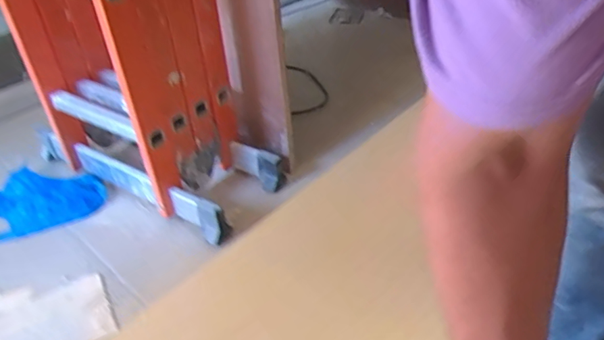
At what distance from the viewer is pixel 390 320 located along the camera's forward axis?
2.563 ft

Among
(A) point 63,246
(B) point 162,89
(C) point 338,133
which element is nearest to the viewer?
(B) point 162,89

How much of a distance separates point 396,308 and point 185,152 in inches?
19.50

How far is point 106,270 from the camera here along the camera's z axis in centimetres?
91.2

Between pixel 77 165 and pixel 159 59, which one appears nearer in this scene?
pixel 159 59

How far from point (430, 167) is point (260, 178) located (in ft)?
2.598

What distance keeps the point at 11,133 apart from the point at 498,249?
1.399 m

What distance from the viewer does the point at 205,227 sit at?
95.0cm

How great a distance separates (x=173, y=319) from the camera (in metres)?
0.799

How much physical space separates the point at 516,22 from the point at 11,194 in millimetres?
1089

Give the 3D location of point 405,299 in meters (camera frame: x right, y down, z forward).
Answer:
(0.165, 0.207, 0.799)

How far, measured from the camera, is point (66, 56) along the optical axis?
97.7 cm

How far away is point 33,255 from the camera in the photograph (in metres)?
0.946

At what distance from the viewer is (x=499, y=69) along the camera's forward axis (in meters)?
0.236

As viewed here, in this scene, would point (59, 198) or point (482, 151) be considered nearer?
point (482, 151)

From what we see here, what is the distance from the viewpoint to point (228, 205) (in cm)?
103.6

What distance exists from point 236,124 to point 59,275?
0.476 meters

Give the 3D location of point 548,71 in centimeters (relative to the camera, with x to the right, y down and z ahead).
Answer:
(11.5, -4.6, 23.3)

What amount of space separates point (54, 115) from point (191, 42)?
337 mm

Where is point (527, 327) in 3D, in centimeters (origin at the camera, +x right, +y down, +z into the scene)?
(15.1, 10.5, 33.4)

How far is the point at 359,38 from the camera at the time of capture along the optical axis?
174.5 cm

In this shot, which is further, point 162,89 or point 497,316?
point 162,89

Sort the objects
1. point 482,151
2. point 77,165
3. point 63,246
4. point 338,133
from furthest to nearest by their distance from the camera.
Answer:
1. point 338,133
2. point 77,165
3. point 63,246
4. point 482,151
